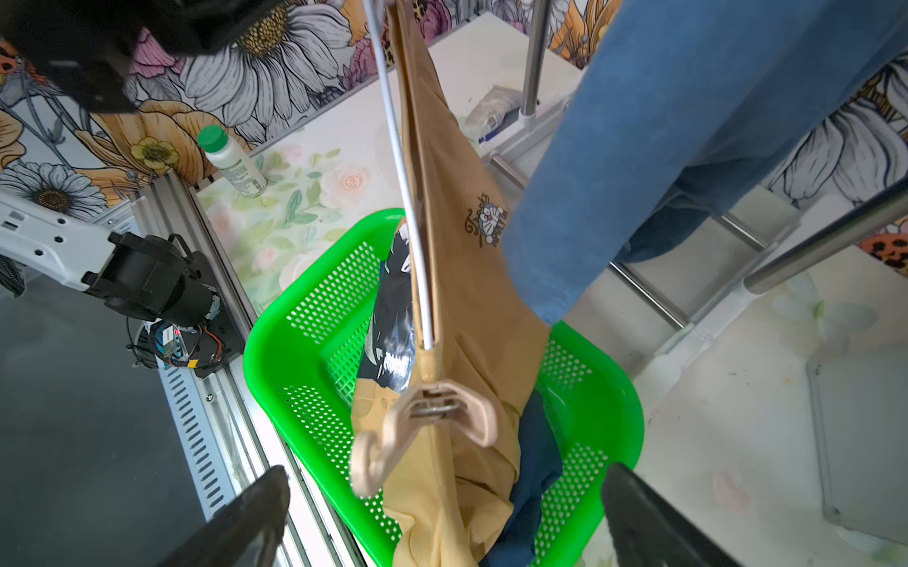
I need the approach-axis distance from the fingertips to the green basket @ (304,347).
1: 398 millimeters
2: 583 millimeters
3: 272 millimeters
3
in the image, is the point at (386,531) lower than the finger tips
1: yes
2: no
1
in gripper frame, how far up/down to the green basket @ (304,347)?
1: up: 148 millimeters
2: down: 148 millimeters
2
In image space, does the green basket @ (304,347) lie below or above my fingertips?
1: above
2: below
1
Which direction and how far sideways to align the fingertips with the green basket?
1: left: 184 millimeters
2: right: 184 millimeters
1
